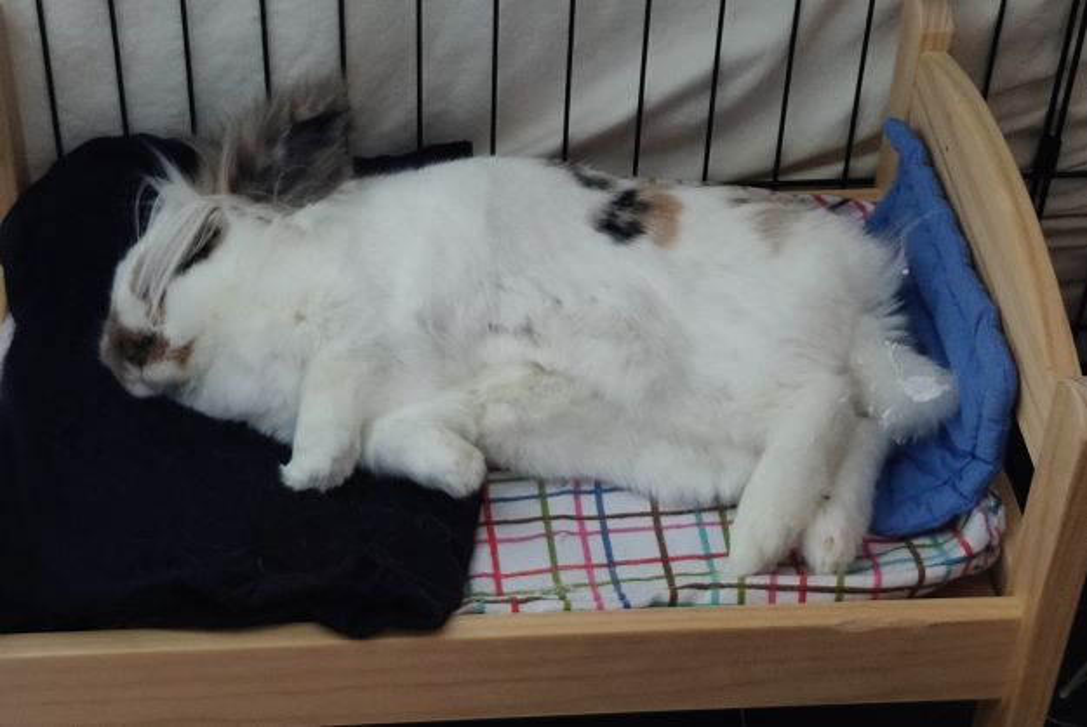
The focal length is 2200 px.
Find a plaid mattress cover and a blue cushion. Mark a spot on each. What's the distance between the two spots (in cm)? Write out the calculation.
Plaid mattress cover: at (686, 550), depth ≈ 113.5 cm
Blue cushion: at (952, 343), depth ≈ 117.4 cm
Difference in the image plane ≈ 18.0 cm
Depth difference = 117.4 - 113.5 = 3.9 cm
Distance = √(difference in the image plane² + depth difference²) = √(18.0² + 3.9²) = 18.4 cm
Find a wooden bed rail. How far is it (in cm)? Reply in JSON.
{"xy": [999, 233], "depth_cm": 114.4}
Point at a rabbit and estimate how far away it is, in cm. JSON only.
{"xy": [526, 327], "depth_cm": 117.6}
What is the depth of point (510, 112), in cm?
133.5
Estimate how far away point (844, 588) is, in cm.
110.6
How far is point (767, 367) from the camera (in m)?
1.166
